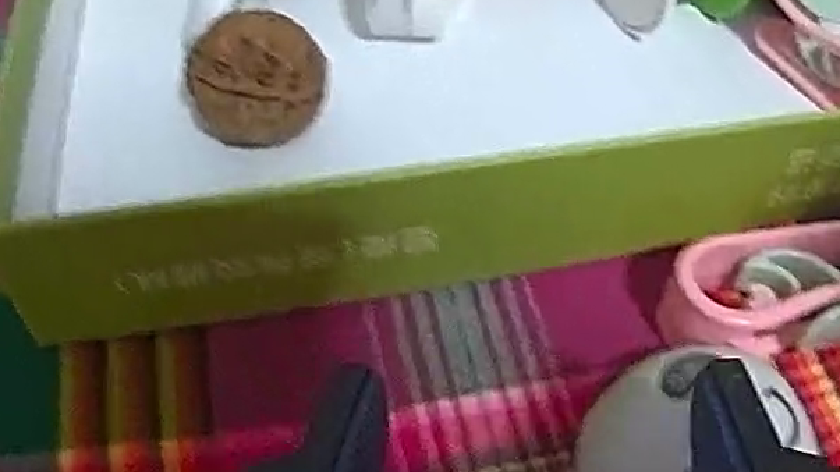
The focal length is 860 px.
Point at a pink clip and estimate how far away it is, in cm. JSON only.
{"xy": [797, 302], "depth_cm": 15.3}
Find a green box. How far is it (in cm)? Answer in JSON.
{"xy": [92, 127], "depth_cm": 18.2}
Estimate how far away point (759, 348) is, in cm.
15.5
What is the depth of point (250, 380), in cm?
14.8
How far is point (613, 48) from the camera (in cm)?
22.3
